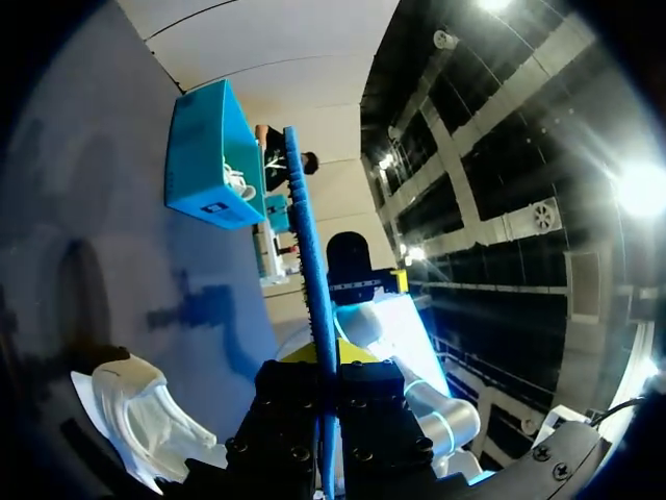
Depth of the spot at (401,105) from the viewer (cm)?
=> 479.6 cm
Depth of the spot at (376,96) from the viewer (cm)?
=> 447.1 cm
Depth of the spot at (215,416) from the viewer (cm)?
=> 31.9 cm
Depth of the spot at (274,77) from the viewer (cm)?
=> 146.6 cm
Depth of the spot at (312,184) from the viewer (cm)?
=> 266.9 cm
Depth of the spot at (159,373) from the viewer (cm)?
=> 13.1 cm
